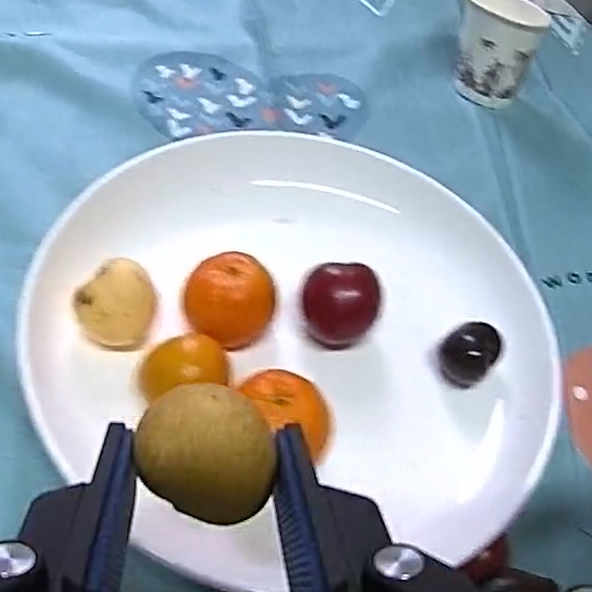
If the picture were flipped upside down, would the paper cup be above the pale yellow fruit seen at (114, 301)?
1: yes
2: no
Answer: 2
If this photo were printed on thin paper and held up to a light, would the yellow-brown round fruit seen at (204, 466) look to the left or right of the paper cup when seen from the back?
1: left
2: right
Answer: 2
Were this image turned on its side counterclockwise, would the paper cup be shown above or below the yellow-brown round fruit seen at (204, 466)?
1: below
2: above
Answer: 2
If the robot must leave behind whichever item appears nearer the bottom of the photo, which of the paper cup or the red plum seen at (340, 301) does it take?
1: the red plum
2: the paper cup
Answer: 2
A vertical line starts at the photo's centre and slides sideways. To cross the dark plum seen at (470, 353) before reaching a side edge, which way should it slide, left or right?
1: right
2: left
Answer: 1
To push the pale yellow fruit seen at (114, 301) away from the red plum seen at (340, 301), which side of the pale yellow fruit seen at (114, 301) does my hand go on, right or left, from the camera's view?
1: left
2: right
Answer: 2
